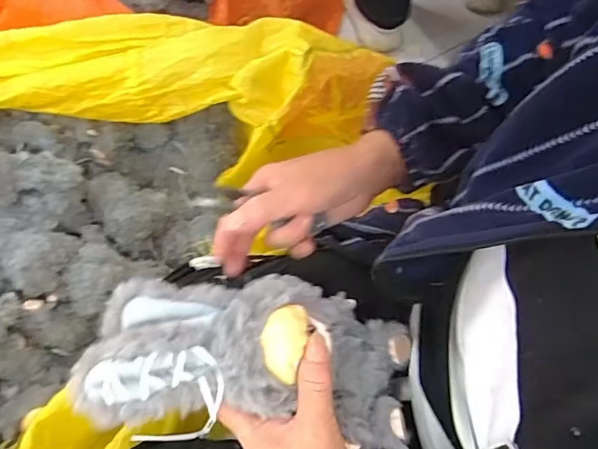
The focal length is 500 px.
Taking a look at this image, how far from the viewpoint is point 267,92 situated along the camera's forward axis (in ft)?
2.16

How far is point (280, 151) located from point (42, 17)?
1.347 ft

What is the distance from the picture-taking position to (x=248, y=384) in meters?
0.30

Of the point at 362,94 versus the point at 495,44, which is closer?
the point at 495,44

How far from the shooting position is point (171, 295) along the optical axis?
346mm

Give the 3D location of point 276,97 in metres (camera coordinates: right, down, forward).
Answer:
(-0.030, -0.167, 0.665)

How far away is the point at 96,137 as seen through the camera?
790 mm

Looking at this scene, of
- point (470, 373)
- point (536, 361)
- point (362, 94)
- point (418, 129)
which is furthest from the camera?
point (362, 94)

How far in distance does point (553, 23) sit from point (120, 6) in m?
0.66

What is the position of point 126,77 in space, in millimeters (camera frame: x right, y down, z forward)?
(-231, -196, 672)

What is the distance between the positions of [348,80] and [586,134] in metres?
0.43

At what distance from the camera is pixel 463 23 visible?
3.591 feet

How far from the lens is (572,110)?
0.27 meters

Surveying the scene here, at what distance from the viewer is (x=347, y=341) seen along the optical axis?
35.9 centimetres

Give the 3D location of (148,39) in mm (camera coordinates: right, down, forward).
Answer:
(-213, -260, 711)

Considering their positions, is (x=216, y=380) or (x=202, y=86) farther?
(x=202, y=86)

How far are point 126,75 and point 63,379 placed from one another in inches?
16.94

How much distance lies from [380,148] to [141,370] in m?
0.23

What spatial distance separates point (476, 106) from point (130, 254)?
0.60 meters

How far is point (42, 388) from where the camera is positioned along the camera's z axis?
667mm

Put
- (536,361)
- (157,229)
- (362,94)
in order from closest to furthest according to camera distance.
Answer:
(536,361) < (362,94) < (157,229)

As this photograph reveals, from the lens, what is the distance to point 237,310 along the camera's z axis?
0.31 meters

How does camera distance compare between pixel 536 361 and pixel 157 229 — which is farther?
pixel 157 229
